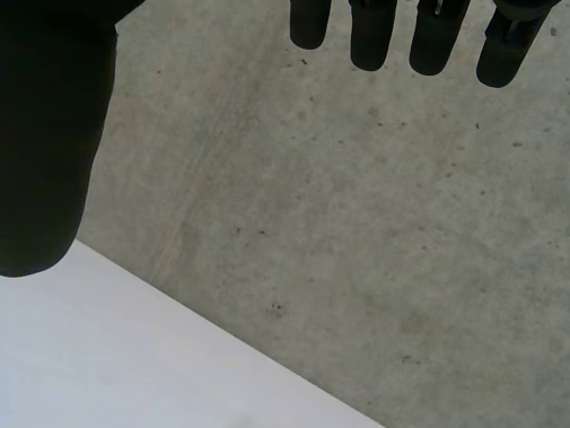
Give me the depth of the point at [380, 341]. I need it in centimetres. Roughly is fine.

Its depth is about 65 centimetres.

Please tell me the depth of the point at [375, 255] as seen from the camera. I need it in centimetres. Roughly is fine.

Looks like 65 centimetres.

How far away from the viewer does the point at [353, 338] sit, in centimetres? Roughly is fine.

The point at [353, 338] sits about 66 centimetres away.

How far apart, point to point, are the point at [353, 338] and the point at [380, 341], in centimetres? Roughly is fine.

I'd say 4 centimetres.

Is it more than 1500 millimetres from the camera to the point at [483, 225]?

nope

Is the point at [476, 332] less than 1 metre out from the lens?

yep

